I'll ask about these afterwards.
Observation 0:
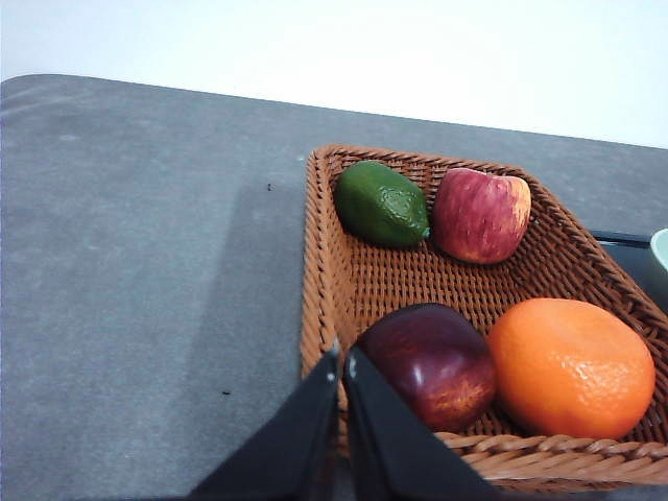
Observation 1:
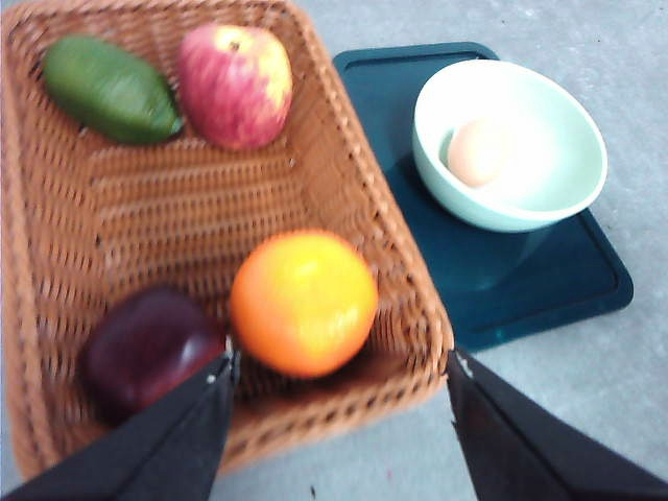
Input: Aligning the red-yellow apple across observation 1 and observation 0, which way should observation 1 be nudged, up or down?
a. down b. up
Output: a
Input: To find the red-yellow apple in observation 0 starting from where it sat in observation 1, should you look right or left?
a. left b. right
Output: b
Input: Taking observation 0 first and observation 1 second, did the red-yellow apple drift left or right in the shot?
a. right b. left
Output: b
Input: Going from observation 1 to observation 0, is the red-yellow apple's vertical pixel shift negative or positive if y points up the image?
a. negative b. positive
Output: a
